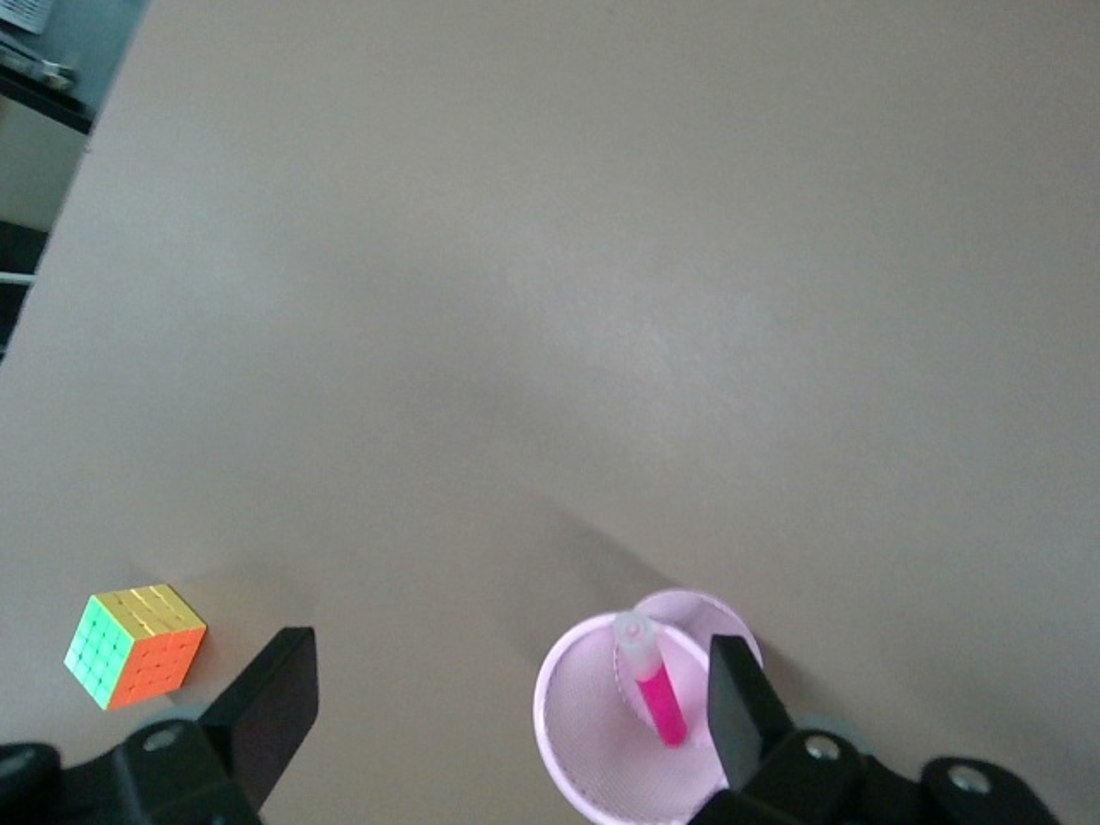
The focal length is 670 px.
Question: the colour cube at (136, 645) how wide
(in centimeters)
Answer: About 8.4 cm across.

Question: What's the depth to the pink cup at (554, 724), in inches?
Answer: Depth: 11.7 in.

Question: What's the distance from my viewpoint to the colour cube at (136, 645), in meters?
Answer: I'd say 0.465 m.

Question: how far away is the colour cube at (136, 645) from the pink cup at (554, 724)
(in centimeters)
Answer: roughly 34.0 cm

